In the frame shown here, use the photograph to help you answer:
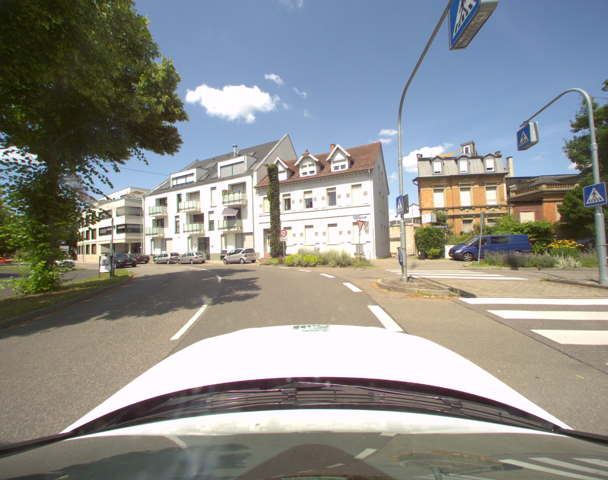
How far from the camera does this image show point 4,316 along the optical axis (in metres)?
5.04

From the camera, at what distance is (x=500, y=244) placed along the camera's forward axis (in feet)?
54.0

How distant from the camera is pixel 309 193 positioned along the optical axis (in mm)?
24093

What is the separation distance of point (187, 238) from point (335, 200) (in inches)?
838

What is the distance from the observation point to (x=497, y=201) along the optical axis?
22.8m

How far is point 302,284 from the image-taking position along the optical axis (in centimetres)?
824

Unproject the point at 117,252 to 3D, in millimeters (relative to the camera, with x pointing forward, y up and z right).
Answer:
(42436, -2475, -35575)

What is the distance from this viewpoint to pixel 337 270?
13083mm

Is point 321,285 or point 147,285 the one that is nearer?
point 321,285

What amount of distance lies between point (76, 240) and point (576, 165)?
26.3m

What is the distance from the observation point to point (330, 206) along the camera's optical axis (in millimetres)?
23736

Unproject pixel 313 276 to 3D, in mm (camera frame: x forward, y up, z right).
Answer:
(10355, -1693, 233)

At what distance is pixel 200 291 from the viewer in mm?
7608

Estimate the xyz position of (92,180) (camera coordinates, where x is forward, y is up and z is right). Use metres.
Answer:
(9.09, 2.29, -8.64)

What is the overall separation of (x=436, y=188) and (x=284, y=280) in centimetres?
2065

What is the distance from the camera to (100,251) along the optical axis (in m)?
43.9

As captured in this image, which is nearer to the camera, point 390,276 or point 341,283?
point 341,283

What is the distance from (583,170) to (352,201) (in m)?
14.9

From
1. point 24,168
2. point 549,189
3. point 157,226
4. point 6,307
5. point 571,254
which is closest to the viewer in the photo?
point 6,307

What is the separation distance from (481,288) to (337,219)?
1647 cm

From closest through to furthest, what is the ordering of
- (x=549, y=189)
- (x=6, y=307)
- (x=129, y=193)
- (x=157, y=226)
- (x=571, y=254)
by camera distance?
(x=6, y=307) < (x=571, y=254) < (x=549, y=189) < (x=157, y=226) < (x=129, y=193)

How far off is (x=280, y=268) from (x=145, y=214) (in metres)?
31.7

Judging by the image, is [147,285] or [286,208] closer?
[147,285]
